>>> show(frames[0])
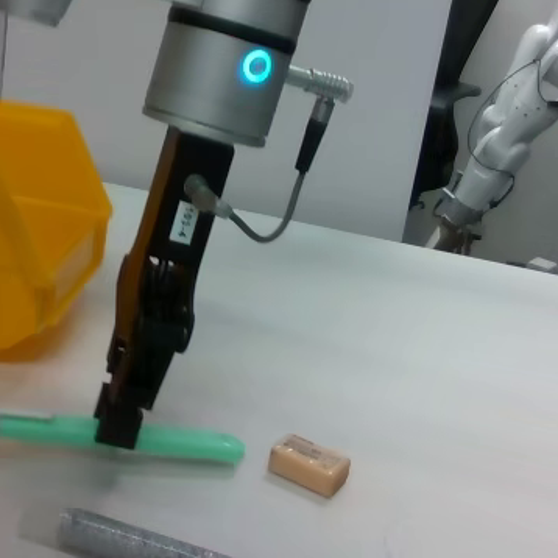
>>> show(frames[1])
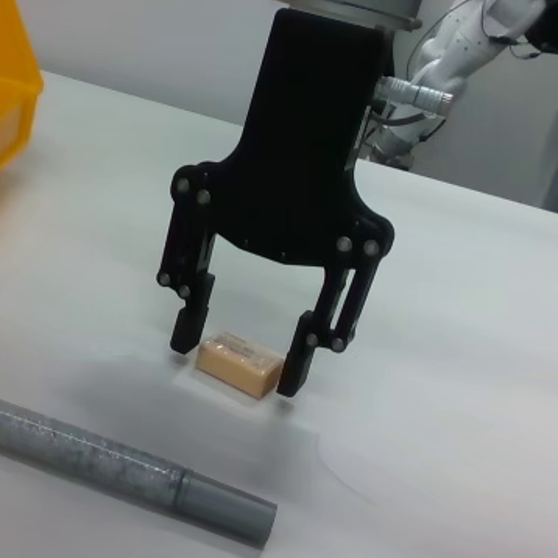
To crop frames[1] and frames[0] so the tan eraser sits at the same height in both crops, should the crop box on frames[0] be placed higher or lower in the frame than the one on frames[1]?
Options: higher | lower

lower

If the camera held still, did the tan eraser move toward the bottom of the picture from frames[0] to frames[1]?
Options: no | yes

no

